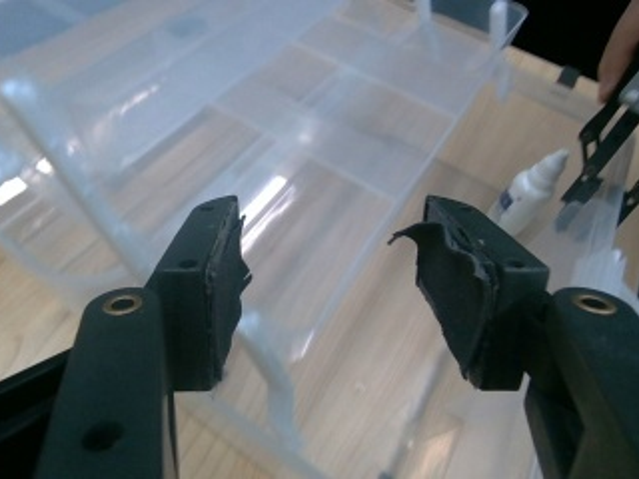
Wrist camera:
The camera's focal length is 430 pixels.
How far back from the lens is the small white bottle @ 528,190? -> 33.3 cm.
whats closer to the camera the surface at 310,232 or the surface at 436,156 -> The surface at 310,232.
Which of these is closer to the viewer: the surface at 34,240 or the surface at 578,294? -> The surface at 578,294.
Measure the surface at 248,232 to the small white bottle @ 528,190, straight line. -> 21.4 cm.
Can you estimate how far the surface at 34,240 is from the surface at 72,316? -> 7.0 cm.
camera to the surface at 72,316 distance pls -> 27.5 cm.
